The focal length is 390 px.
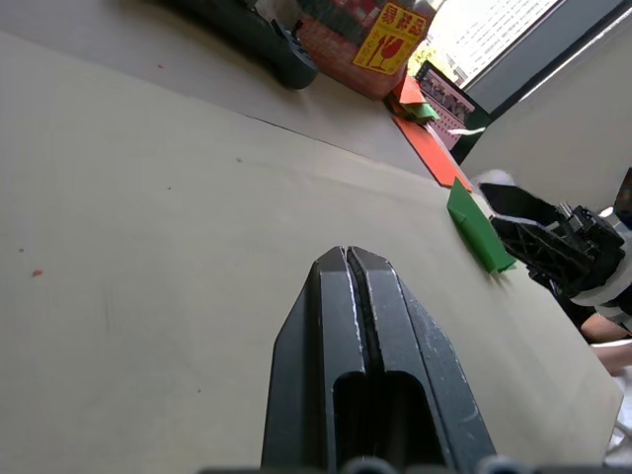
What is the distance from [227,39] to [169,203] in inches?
10.55

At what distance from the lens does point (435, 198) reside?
21.04 inches

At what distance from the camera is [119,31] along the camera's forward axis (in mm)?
286

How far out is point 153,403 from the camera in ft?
0.49

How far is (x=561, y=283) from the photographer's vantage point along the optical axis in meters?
0.35

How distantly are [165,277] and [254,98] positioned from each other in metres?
0.23

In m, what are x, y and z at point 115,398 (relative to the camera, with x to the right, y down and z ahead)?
(-0.074, 0.059, 0.142)

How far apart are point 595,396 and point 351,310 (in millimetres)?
546

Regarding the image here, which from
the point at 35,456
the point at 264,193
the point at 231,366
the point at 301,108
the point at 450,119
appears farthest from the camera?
the point at 450,119

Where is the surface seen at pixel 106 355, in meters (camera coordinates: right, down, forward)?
(-0.081, 0.045, 0.149)

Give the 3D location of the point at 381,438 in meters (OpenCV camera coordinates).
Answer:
(0.011, 0.033, 0.064)

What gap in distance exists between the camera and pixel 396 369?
0.06 metres

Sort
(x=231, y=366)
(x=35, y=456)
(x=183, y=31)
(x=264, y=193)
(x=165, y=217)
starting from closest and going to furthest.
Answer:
(x=35, y=456) → (x=231, y=366) → (x=165, y=217) → (x=264, y=193) → (x=183, y=31)

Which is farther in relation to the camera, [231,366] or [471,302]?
[471,302]

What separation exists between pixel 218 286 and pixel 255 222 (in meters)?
0.06

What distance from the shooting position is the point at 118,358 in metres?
0.15

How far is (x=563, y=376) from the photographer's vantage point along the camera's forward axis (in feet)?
1.44

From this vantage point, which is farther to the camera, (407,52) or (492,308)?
(407,52)

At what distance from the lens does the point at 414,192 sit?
0.49 metres

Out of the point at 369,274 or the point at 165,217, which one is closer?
the point at 369,274

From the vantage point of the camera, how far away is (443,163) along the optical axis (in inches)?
26.55

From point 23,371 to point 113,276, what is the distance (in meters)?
0.05

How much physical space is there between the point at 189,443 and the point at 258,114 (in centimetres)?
27.3
